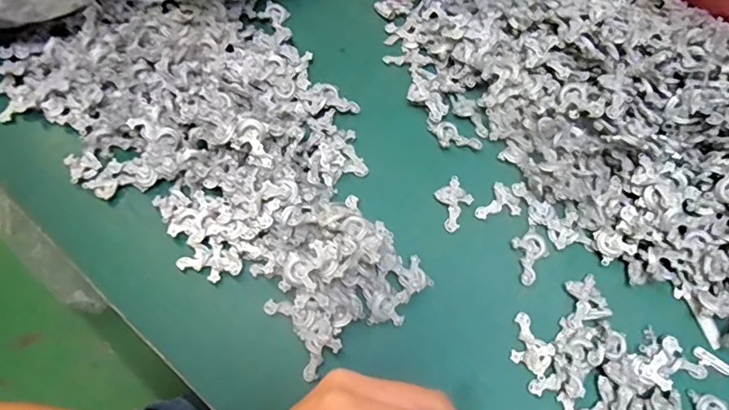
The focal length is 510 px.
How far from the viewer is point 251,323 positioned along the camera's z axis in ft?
1.35

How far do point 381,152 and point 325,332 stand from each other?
0.591 ft

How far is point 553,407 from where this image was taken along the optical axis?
378 millimetres

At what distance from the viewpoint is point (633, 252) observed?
16.52 inches

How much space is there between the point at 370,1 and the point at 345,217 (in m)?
0.29

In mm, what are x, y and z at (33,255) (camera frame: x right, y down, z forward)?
(-744, 114, 1147)

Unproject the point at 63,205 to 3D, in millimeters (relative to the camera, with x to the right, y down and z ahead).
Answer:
(-271, 0, 458)

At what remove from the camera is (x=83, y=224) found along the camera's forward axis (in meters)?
0.46

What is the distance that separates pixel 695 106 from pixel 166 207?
45.3 centimetres

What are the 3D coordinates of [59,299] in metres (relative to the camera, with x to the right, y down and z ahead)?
(-0.649, 0.202, 1.085)

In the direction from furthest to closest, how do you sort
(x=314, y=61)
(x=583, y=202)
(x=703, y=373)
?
(x=314, y=61), (x=583, y=202), (x=703, y=373)

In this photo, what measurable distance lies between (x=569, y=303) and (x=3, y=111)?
0.54 meters

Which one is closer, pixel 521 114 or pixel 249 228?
pixel 249 228

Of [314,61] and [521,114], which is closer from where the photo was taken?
[521,114]

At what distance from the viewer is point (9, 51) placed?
50.9 centimetres

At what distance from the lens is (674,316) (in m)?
0.41

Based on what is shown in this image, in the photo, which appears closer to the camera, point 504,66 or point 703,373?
point 703,373

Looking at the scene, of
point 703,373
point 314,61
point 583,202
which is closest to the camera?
point 703,373

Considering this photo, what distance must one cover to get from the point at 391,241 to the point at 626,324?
20.2cm

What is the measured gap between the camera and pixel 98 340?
3.667 feet

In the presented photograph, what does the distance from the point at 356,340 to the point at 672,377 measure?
0.792ft

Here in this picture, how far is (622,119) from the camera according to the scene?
0.43 m

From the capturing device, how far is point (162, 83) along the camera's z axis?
0.47 m
